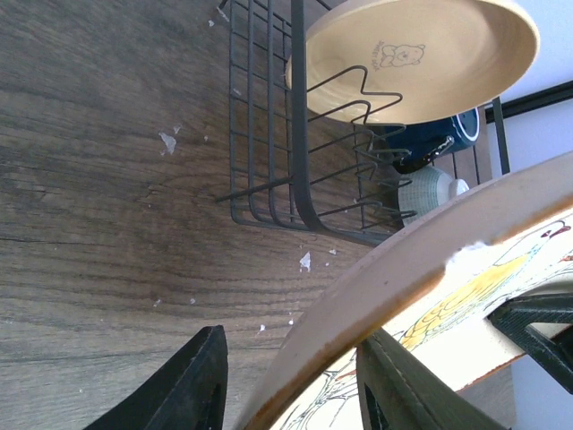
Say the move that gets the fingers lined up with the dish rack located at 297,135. In the wrist camera view, aligning the jaws with the dish rack located at 297,135 takes a move of 0.1 in right and 1.3 in up.
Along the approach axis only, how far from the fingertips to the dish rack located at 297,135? The approach-axis offset between the TCP and the dish rack located at 297,135 is 4.5 in.
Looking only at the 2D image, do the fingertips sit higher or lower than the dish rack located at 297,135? The fingertips are lower in the 2D image.
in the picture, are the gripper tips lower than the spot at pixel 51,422 No.
